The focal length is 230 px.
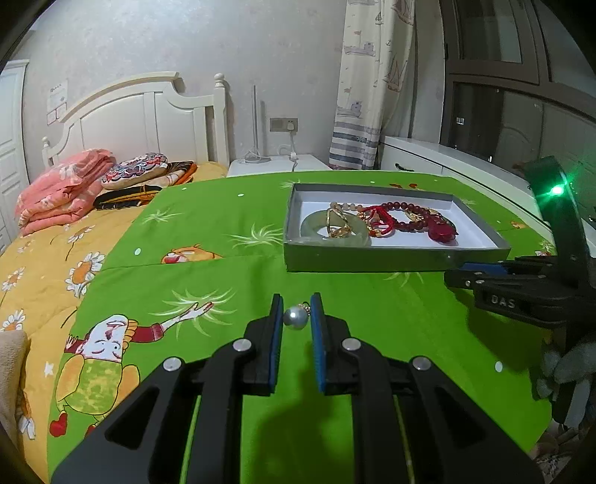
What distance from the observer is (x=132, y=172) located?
0.813 meters

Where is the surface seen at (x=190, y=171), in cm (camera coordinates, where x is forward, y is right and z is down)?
(109.3, -57.3, -39.1)

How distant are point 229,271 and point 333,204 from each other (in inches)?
6.52

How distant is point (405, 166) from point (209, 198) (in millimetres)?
784

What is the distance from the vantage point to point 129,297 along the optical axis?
0.185 meters

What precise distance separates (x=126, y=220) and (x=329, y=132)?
1276 mm

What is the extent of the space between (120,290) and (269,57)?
4.736 ft

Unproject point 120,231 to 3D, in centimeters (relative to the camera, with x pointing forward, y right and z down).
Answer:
(62.4, -61.4, -4.6)

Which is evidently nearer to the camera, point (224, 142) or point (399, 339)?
point (399, 339)

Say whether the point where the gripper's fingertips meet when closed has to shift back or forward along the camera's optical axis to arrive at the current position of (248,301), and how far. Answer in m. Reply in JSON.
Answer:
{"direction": "forward", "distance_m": 0.062}

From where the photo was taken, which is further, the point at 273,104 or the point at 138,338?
the point at 273,104

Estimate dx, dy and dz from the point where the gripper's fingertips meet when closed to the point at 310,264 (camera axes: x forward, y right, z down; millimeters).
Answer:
(89, 12, -16)

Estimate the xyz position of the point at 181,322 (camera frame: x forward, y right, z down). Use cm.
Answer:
(16.8, -9.7, 6.5)

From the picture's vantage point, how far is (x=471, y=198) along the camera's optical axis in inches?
17.05

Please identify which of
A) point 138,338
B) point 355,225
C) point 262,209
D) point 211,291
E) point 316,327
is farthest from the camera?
point 262,209

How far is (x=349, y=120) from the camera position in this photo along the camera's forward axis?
3.500ft

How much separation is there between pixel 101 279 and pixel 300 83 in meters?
1.437

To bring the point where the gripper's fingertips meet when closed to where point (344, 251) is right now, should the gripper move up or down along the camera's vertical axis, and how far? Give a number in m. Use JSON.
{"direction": "up", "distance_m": 0.029}

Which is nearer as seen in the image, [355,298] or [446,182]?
[355,298]

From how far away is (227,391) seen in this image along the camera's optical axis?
0.052 meters

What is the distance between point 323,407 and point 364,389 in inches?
3.46

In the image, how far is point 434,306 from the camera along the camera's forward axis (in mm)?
183

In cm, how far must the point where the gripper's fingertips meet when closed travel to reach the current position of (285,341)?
4.8

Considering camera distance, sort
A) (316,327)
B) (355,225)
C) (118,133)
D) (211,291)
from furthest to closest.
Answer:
(118,133) > (355,225) > (211,291) > (316,327)

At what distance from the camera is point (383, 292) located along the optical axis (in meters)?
0.202

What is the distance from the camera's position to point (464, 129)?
861mm

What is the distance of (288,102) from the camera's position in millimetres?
1226
